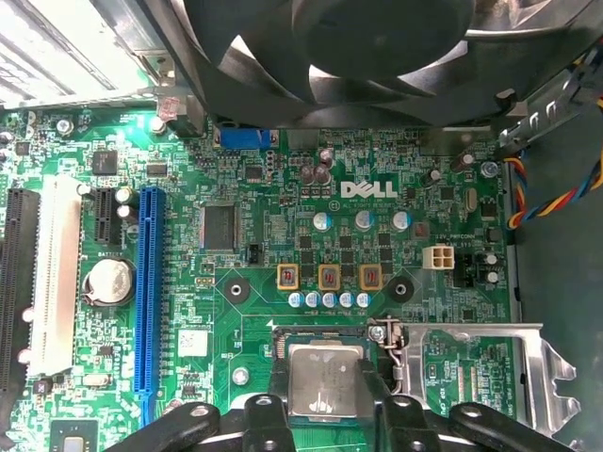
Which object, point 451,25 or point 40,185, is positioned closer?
point 451,25

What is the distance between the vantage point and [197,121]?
17.0cm

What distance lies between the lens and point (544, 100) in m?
0.15

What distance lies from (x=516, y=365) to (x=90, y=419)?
192mm

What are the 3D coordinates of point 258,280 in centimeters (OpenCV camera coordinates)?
(-2.0, 2.2, 17.1)

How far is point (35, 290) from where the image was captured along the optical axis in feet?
0.56

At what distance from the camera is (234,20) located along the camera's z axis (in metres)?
0.08

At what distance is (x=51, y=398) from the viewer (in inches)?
6.53

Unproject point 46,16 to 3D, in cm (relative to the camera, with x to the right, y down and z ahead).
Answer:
(-8.3, -7.0, 12.0)

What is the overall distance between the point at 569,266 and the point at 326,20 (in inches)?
5.24

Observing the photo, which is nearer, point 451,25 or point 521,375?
point 451,25

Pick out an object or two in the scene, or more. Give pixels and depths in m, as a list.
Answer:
- cpu [325,377]: 0.157 m
- socket [311,331]: 0.166 m
- green motherboard [283,245]: 0.172 m
- metal load plate [480,363]: 0.165 m

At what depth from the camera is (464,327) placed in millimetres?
150

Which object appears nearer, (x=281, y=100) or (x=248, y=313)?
(x=281, y=100)

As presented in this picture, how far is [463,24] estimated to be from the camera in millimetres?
75

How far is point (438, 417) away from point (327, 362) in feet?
0.18

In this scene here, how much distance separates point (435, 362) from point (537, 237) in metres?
0.07

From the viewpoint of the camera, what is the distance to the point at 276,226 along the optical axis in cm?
17.3
